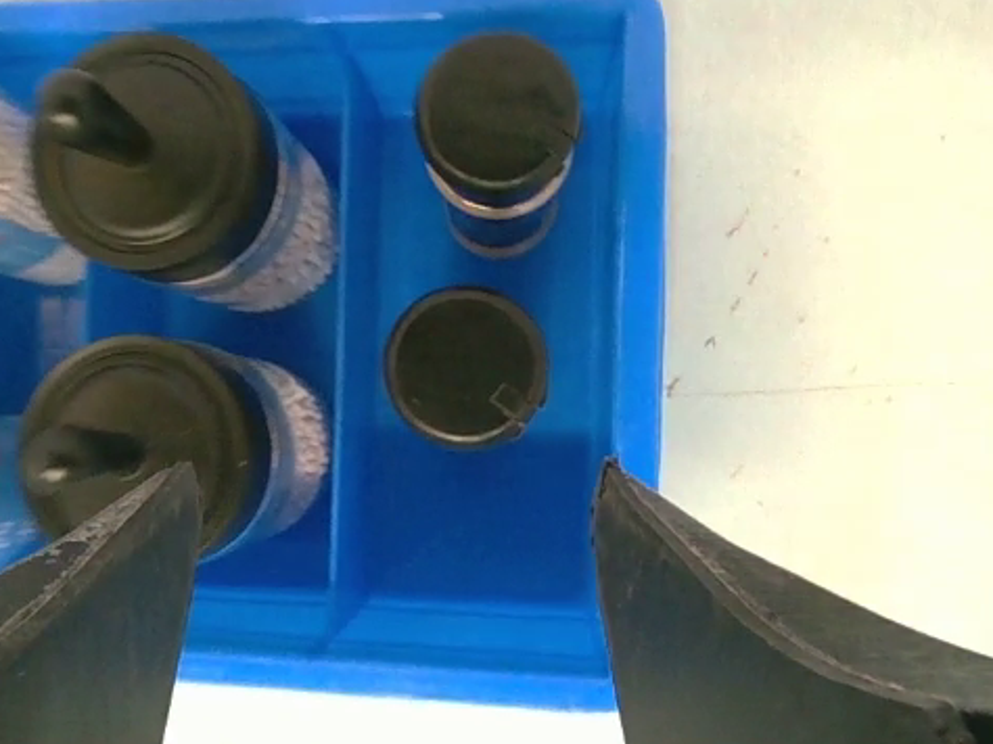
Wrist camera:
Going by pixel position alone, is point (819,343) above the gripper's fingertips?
Yes.

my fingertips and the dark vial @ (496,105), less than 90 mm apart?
no

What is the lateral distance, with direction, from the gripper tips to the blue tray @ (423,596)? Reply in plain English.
Measured sideways from the fingers, the position of the blue tray is 9 mm to the right.

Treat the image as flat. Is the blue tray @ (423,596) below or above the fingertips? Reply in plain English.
The blue tray @ (423,596) appears below the fingertips in the image.

